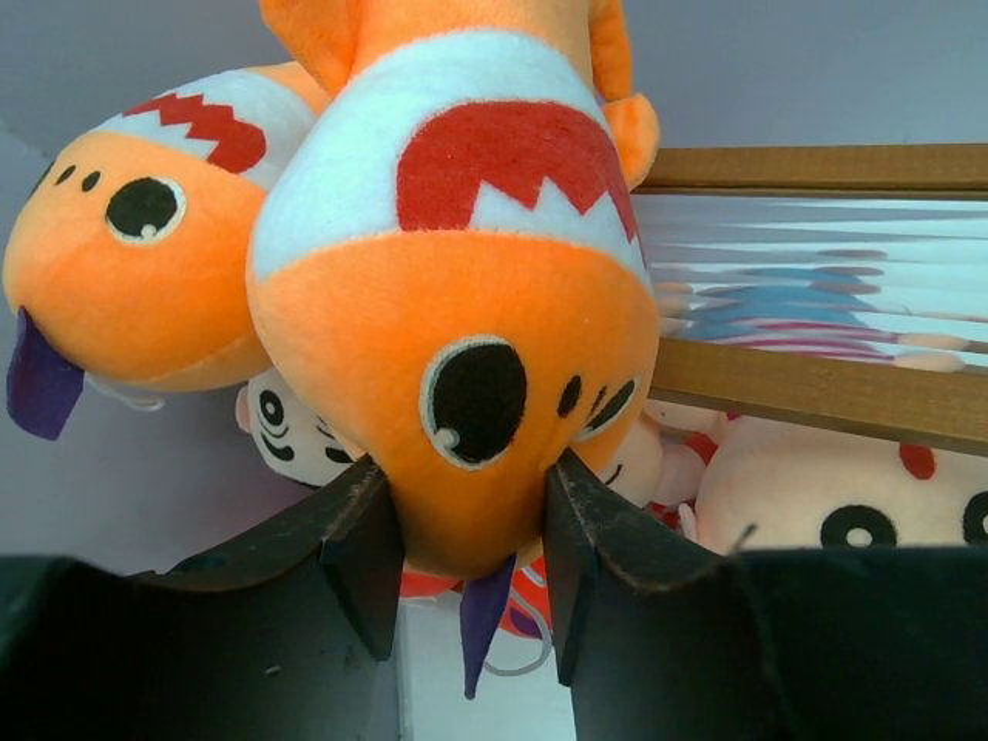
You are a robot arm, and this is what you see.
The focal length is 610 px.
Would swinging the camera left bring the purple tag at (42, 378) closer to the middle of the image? yes
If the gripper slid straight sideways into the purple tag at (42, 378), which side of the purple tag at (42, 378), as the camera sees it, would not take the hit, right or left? left
